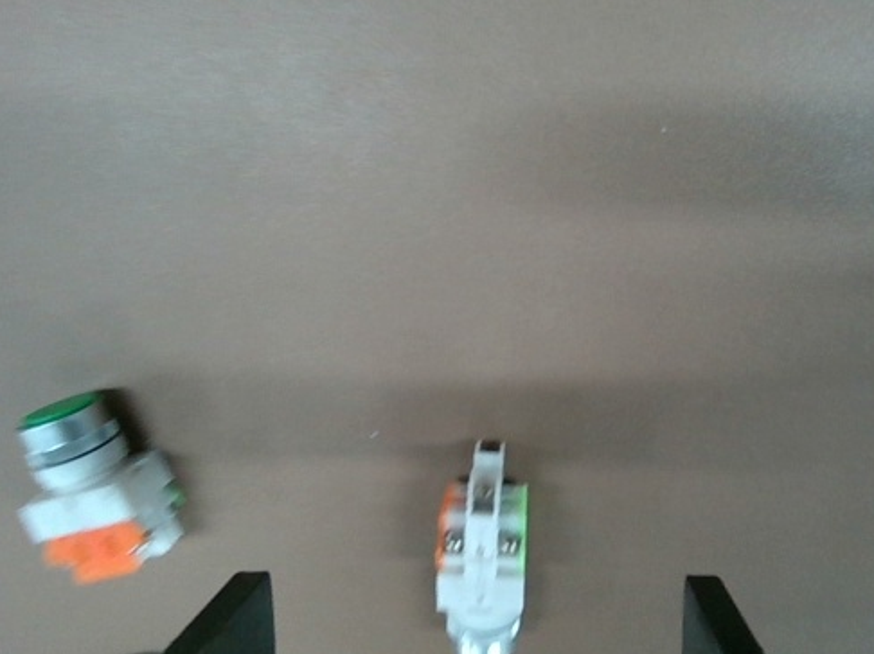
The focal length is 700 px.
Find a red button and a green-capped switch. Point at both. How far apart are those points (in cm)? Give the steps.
Red button: at (481, 557), depth: about 23.5 cm
Green-capped switch: at (94, 493), depth: about 23.8 cm
Difference across the image: about 13.5 cm
Depth difference = 23.8 - 23.5 = 0.3 cm
Total distance = sqrt(difference across the image^2 + depth difference^2) = sqrt(13.5^2 + 0.3^2) = 13.5 cm
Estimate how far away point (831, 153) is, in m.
0.23
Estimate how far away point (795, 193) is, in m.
0.23
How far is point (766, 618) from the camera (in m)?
0.29
